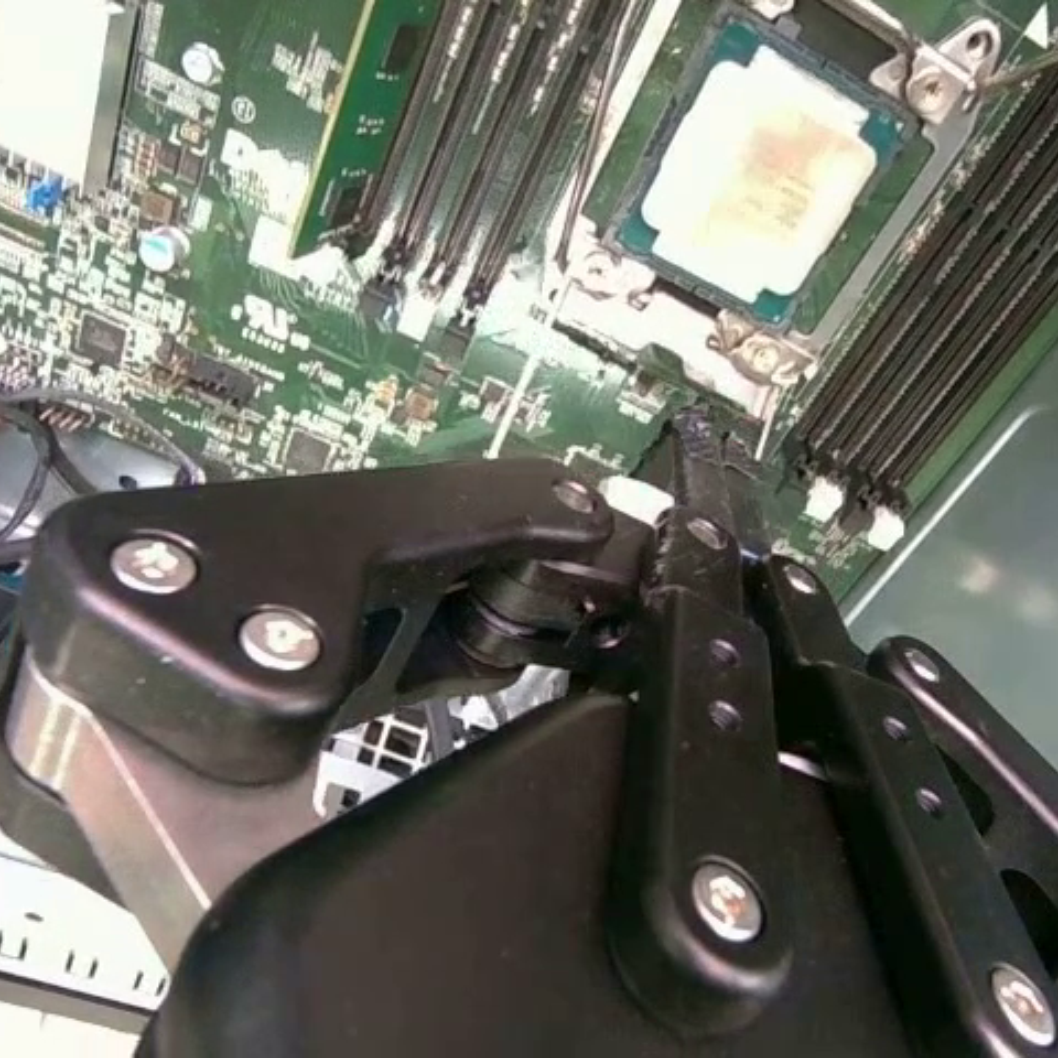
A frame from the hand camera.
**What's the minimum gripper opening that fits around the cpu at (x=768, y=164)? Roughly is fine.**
Around 4 centimeters

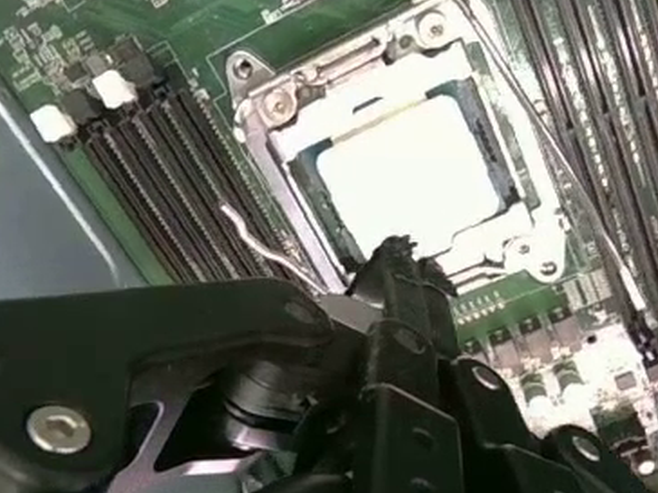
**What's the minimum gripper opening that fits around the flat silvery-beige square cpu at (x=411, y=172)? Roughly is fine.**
Around 4 centimeters

